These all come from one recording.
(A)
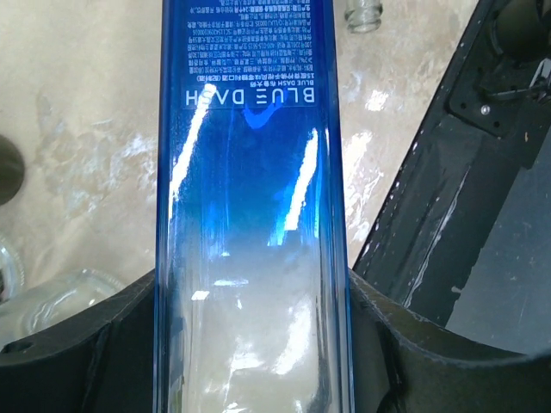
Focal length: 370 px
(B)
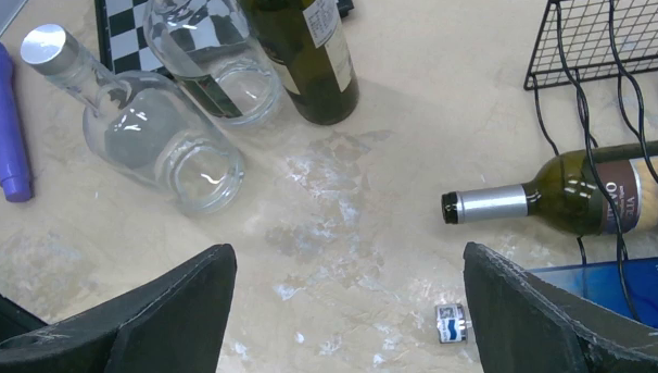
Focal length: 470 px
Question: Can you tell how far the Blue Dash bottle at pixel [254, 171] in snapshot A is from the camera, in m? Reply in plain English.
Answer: It's roughly 0.115m from the lens.

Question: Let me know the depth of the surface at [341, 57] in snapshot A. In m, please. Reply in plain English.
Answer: Depth: 0.366m.

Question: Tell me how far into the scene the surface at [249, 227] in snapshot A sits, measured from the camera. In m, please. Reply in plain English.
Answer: It's 0.113m away.

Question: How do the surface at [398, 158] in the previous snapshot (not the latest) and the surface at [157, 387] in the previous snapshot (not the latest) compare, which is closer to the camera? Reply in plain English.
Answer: It's the surface at [157, 387] in the previous snapshot (not the latest).

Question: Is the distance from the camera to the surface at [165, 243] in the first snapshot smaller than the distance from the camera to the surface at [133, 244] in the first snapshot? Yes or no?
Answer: Yes.

